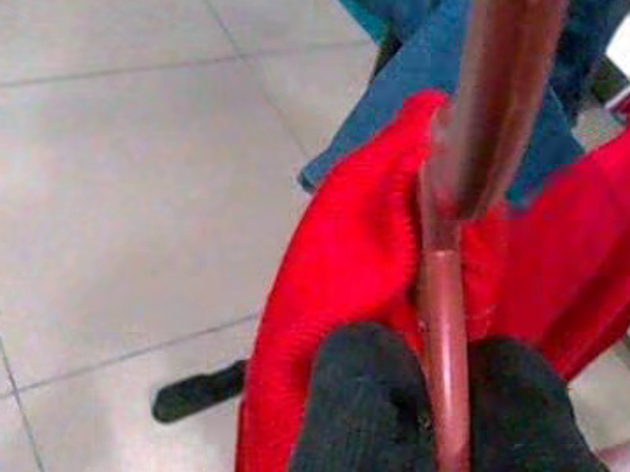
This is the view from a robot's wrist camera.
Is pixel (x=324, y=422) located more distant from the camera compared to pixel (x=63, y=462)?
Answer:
No
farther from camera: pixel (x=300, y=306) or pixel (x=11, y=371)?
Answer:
Pixel (x=11, y=371)
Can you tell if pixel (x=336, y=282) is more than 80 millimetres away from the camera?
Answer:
Yes
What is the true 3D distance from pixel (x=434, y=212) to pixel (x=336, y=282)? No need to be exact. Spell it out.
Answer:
Twenty-one millimetres
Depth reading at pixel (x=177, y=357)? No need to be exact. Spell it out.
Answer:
Nine hundred sixty-three millimetres
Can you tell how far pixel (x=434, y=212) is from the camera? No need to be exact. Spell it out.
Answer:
Eighty-six millimetres
